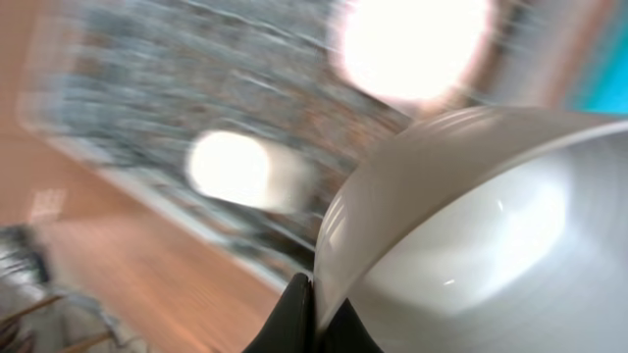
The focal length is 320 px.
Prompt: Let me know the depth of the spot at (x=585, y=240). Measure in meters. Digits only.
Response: 0.113

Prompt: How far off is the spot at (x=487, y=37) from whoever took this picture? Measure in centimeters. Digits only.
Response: 22.9

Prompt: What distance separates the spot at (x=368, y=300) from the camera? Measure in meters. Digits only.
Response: 0.126

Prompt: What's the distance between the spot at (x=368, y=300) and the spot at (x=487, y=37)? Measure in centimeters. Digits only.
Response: 21.0

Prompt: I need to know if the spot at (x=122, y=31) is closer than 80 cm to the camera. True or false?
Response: True.

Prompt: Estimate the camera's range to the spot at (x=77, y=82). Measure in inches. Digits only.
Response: 15.8

